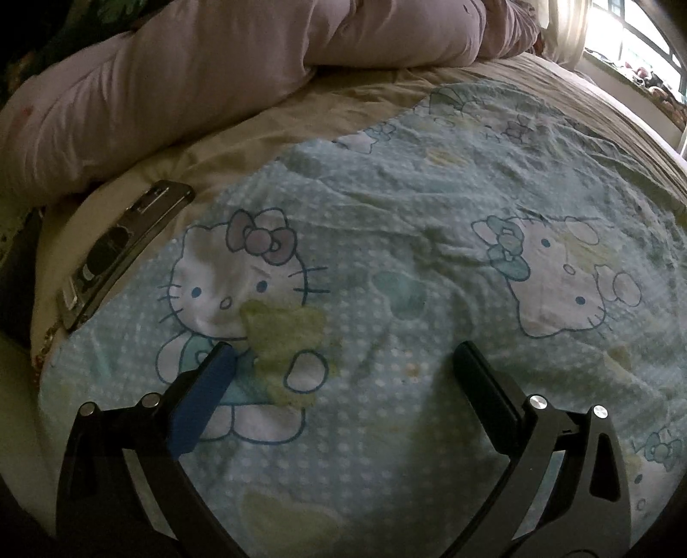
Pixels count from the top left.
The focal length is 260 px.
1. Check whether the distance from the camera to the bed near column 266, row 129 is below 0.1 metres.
No
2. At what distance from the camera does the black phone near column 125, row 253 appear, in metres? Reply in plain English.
Estimated at 0.140 metres.
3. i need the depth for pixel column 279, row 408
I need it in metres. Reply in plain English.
Close to 0.085 metres.
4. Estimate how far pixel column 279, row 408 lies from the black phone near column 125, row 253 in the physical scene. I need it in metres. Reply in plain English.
It's about 0.156 metres.
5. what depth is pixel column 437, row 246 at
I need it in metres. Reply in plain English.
It's 0.123 metres away.
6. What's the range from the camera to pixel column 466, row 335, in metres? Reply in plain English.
That's 0.097 metres.
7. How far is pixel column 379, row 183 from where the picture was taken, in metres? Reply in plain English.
The depth is 0.150 metres.
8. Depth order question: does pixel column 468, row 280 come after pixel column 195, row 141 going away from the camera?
No
